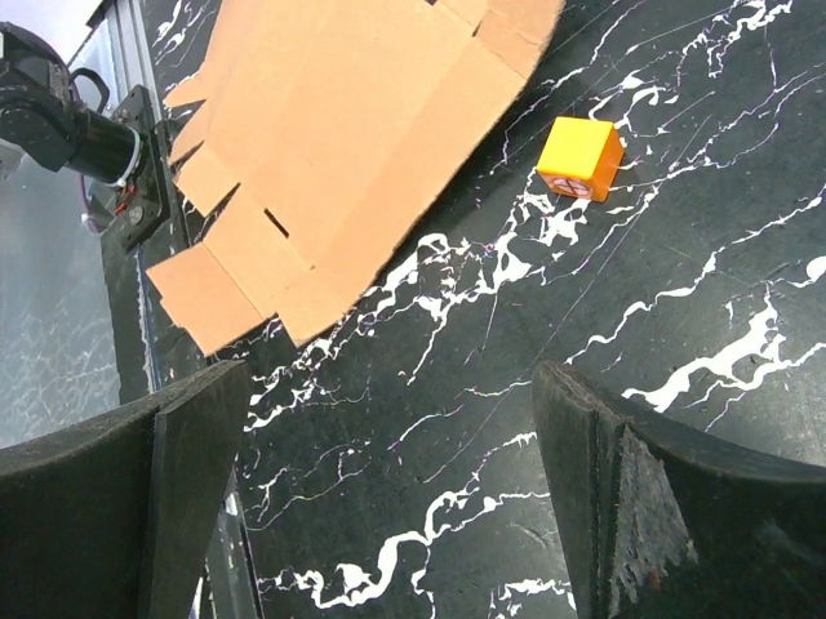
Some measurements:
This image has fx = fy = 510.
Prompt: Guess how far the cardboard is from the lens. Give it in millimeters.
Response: About 322 millimeters

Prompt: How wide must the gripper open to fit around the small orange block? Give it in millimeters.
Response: About 36 millimeters

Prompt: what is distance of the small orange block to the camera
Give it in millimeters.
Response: About 235 millimeters

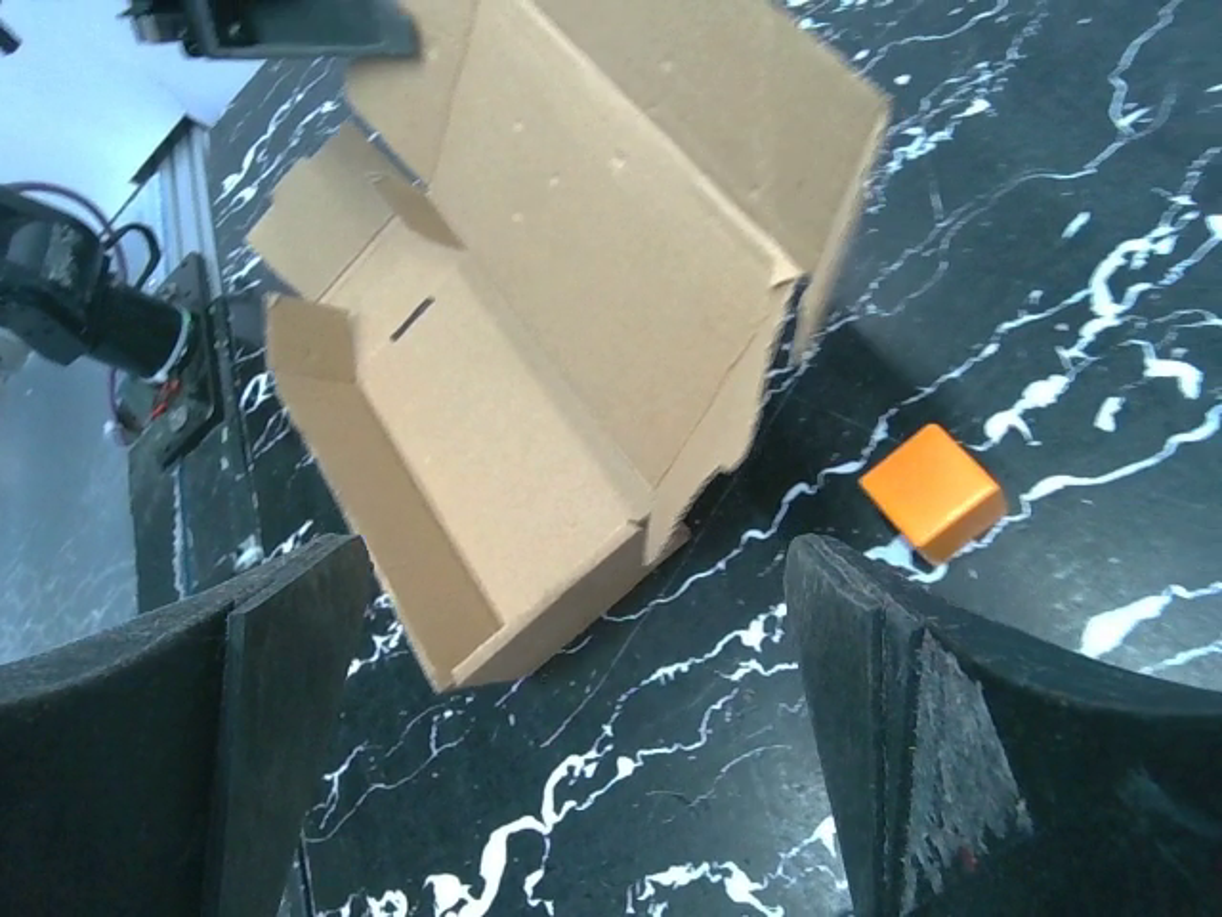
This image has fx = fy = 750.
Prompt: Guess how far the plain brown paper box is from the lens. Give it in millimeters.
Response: About 360 millimeters

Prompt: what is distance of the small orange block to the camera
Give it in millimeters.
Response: About 221 millimeters

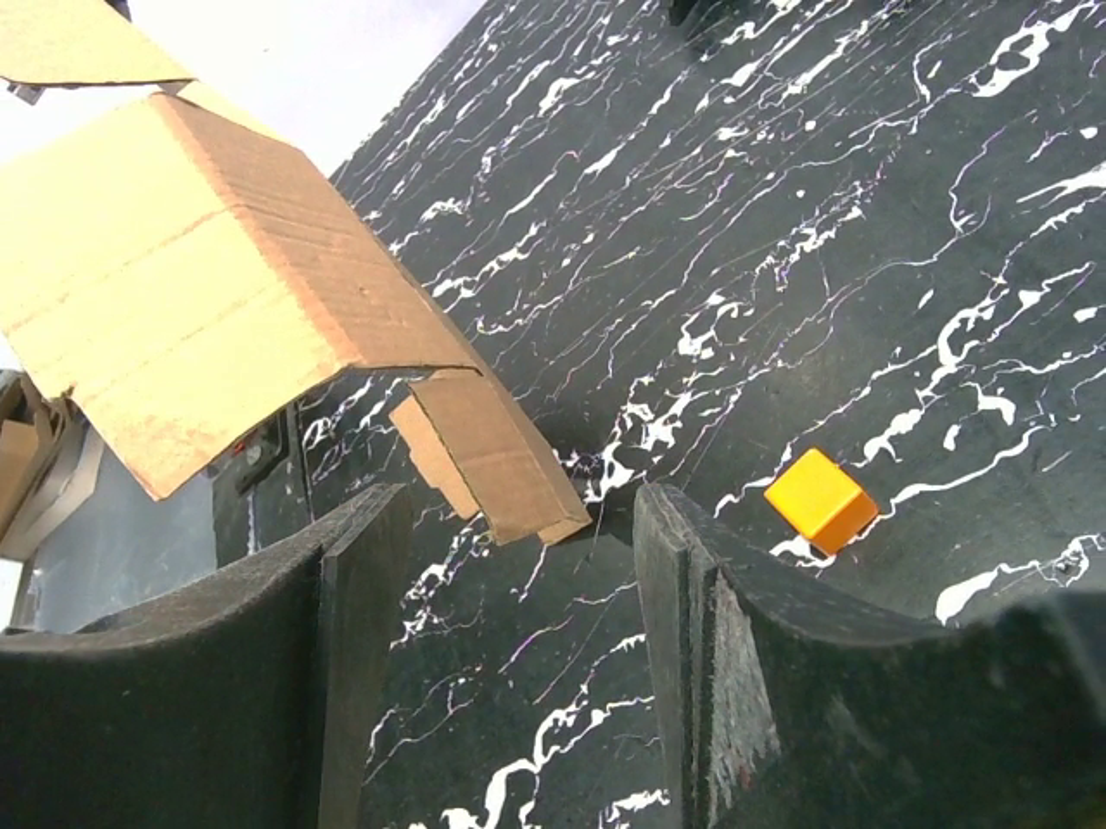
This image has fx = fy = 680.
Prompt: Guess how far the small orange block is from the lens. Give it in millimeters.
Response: About 272 millimeters

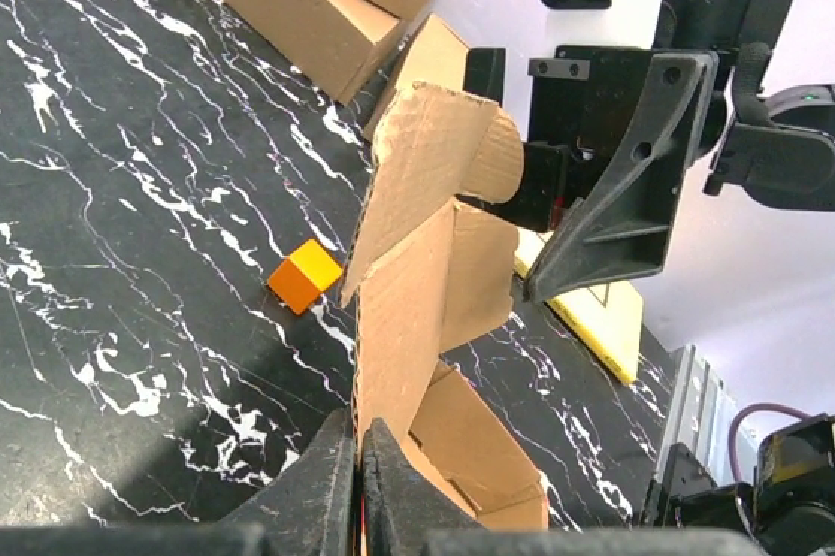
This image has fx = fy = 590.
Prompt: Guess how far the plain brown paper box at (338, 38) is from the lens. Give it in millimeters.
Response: About 459 millimeters

